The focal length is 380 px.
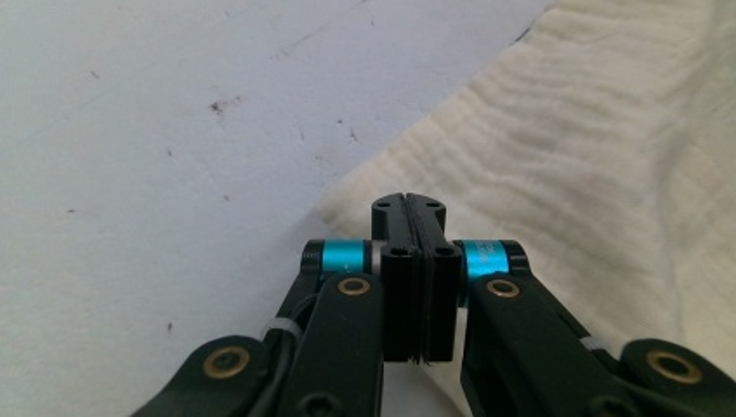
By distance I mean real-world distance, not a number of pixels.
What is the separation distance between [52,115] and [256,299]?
0.118 meters

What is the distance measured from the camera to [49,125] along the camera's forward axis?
15.1cm

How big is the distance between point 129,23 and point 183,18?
0.025 meters

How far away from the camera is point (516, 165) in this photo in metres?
0.139

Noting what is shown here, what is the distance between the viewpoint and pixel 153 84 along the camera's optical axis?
0.163m

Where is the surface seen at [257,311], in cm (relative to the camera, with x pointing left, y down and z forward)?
(3.6, 3.4, 12.4)

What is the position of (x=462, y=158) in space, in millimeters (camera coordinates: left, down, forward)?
(-38, -20, 153)

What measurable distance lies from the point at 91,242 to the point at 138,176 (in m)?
0.029

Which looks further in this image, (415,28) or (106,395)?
(415,28)

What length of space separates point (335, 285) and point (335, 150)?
0.090 metres

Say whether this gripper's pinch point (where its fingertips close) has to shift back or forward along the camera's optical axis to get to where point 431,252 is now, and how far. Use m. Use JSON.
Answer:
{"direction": "back", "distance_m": 0.035}

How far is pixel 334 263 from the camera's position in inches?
3.31

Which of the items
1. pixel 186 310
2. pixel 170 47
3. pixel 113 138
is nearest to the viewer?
pixel 186 310

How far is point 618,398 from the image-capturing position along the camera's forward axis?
4.9 centimetres

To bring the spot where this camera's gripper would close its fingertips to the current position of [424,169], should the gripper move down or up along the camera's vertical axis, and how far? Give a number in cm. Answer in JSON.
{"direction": "up", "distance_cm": 2.3}

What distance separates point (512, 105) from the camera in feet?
0.543

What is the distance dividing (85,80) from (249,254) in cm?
11.2

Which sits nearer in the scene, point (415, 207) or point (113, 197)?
point (415, 207)

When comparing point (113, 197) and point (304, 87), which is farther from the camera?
point (304, 87)

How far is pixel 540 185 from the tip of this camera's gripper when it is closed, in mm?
54

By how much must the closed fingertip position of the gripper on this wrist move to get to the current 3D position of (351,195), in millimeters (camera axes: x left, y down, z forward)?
(16, -12, 28)

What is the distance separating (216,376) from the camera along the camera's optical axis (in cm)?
5.4

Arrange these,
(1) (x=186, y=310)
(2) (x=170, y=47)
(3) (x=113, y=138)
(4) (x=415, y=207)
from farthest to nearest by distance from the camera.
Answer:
(2) (x=170, y=47), (3) (x=113, y=138), (1) (x=186, y=310), (4) (x=415, y=207)

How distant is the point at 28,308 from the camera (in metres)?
0.121

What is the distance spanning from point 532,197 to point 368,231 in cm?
5.6

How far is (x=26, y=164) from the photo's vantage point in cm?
14.3

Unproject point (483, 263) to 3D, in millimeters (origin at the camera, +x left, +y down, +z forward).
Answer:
(-25, 12, 81)
